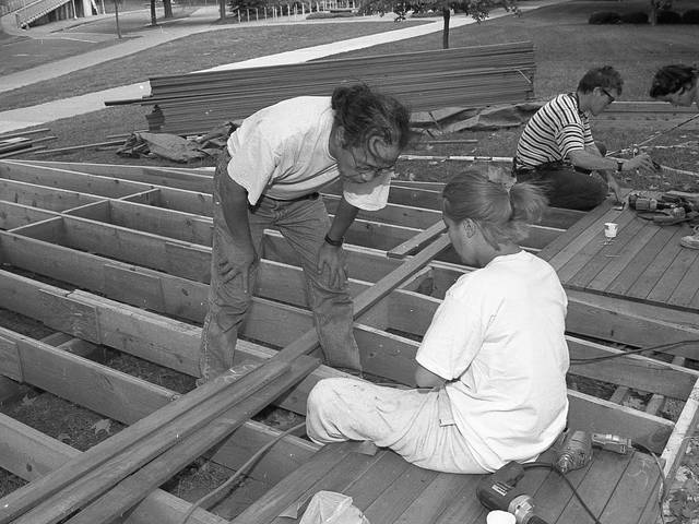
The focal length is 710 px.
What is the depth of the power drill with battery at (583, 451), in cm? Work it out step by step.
Endpoints: (555, 463), (631, 440)
Actual size ≈ 32.0 cm
Apparent size = √((631 − 555)² + (463 − 440)²) = 79 px
Depth = focal length × actual size ÷ apparent size = 710 × 32.0 ÷ 79 = 287.6 cm
